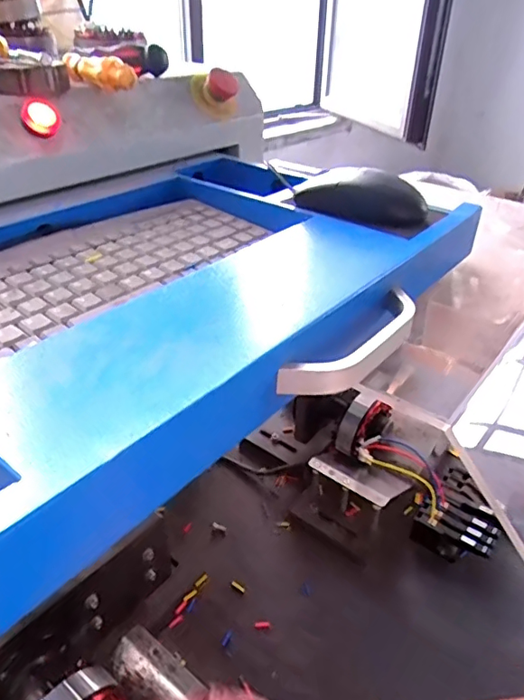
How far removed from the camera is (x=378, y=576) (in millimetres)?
570

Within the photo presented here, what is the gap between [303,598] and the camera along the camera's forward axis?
0.546 m

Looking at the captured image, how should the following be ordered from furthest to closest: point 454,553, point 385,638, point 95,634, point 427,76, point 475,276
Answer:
point 475,276 → point 427,76 → point 454,553 → point 385,638 → point 95,634

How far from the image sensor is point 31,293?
0.360 m

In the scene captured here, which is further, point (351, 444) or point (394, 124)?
point (394, 124)

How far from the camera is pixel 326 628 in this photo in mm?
516

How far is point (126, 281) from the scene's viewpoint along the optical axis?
1.255ft

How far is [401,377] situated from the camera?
2.740ft

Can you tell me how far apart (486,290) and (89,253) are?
1.370 m

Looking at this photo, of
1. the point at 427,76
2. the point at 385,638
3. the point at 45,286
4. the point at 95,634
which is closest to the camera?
the point at 45,286

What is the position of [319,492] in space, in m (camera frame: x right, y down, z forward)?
(0.070, 0.173, 0.646)

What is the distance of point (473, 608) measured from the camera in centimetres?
55.5

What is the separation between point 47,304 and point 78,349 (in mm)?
95

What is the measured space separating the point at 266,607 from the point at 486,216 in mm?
1332

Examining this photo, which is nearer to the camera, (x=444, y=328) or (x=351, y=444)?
(x=351, y=444)

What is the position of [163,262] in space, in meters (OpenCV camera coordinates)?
(-0.076, -0.067, 0.410)

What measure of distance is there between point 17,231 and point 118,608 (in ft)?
1.102

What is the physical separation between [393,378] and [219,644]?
1.511 feet

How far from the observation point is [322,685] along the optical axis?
48.4cm

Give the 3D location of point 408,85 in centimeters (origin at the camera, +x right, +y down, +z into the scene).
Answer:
(39.1, -70.4, 141.2)

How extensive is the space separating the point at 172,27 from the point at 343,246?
1.271 metres

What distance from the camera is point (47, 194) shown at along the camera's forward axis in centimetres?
45.8

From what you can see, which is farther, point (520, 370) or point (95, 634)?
point (520, 370)
